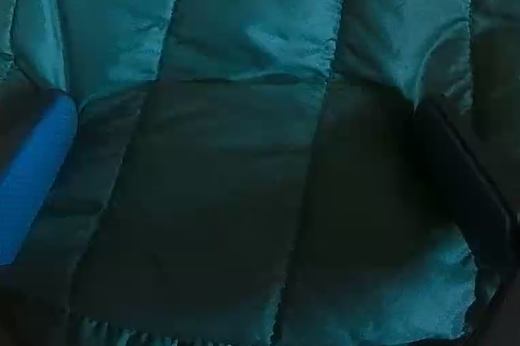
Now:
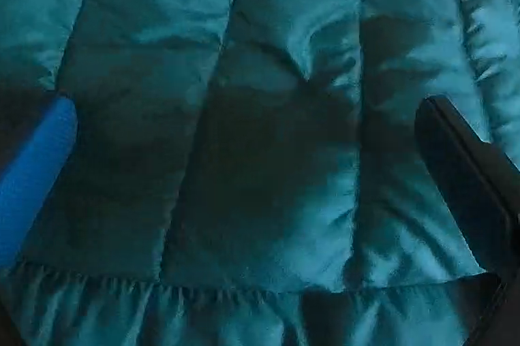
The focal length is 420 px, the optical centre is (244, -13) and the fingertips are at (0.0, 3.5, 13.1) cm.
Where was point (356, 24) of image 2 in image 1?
[467, 41]
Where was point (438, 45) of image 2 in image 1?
out of view
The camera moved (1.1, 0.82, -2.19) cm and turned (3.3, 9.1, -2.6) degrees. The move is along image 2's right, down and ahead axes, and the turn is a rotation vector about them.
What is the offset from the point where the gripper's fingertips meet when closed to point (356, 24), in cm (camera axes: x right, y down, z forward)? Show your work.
Match in image 1: (467, 41)
Lens distortion: too large to triangulate
Depth by eye ≈ 15.2 cm
Right of the camera ≈ 4.2 cm
Down from the camera ≈ 1.4 cm
Offset = (right, down, depth) - fingertips = (4.2, 1.4, 15.2) - (0.0, 3.5, 13.1) = (4.2, -2.1, 2.1) cm
Between the fingers? no
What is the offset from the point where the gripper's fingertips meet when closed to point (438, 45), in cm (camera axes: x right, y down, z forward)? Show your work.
Match in image 1: out of view, so can't triangulate
Depth by eye ≈ 15.4 cm
Right of the camera ≈ 7.8 cm
Down from the camera ≈ 2.3 cm
Offset = (right, down, depth) - fingertips = (7.8, 2.3, 15.4) - (0.0, 3.5, 13.1) = (7.8, -1.2, 2.3) cm
Between the fingers? no
